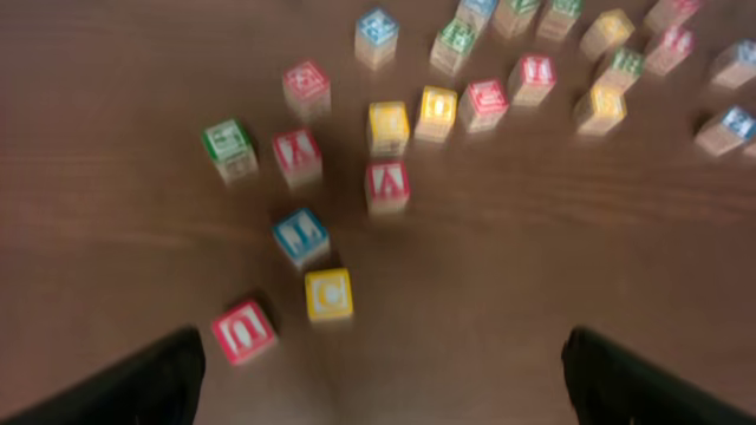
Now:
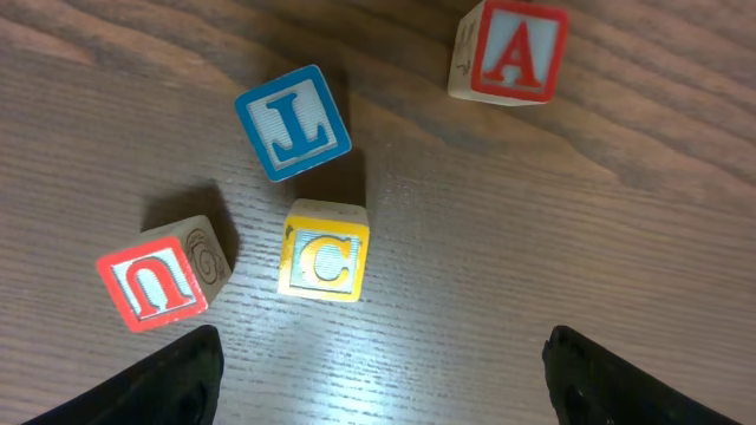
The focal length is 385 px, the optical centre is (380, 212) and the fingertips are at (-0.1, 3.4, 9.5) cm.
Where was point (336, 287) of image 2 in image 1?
[339, 307]
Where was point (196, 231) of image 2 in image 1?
[257, 307]
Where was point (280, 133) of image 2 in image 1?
[295, 237]
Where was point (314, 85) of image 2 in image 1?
[306, 213]
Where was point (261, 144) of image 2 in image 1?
[287, 244]
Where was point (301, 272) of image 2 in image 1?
[319, 303]
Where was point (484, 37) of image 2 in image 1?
[371, 179]
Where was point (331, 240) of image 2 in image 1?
[330, 282]
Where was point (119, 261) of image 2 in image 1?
[223, 321]
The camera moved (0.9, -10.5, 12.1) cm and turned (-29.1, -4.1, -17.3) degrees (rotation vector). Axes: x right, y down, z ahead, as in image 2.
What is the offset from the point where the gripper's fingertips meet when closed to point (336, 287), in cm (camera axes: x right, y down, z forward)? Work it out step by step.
Match in image 1: (339, 307)
Lens distortion: small
Without the rotation = (339, 307) rotated by (29.1, 4.1, 17.3) degrees = (370, 97)
Disparity in y = 97 - 287 = -190 px
Pixels from centre = 97 - 212 = -115 px
Depth = (focal length * move down - pixels from centre * move ahead) / disparity = (385 * (-10.5) - (-115) * 12.1) / (-190) = (-4042.5 - (-1391.5)) / (-190) = -2651 / (-190) = 14.0 cm
Right of the camera = (x - centre x) * depth / focal length = (336 - 380) * 14.0 / 385 = -1.6 cm
Down from the camera = (y - centre y) * depth / focal length = (287 - 212) * 14.0 / 385 = 2.7 cm
From the fingertips = (right, down, depth) - fingertips = (-1.6, 2.7, 14.0) - (-0.1, 3.4, 9.5) = (-1.5, -0.7, 4.5) cm
Would the fingertips close on that exact spot? no
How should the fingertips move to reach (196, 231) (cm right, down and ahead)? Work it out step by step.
Match in image 1: (257, 307)
Lens distortion: small
Without the rotation = (257, 307) rotated by (29.1, 4.1, 17.3) degrees = (291, 72)
Disparity in y = 72 - 231 = -159 px
Pixels from centre = 72 - 212 = -140 px
Depth = (focal length * move down - pixels from centre * move ahead) / disparity = (385 * (-10.5) - (-140) * 12.1) / (-159) = (-4042.5 - (-1694)) / (-159) = -2348.5 / (-159) = 14.8 cm
Right of the camera = (x - centre x) * depth / focal length = (196 - 380) * 14.8 / 385 = -7.1 cm
Down from the camera = (y - centre y) * depth / focal length = (231 - 212) * 14.8 / 385 = 0.7 cm
From the fingertips = (right, down, depth) - fingertips = (-7.1, 0.7, 14.8) - (-0.1, 3.4, 9.5) = (-7.0, -2.7, 5.3) cm
Would the fingertips close on that exact spot? no
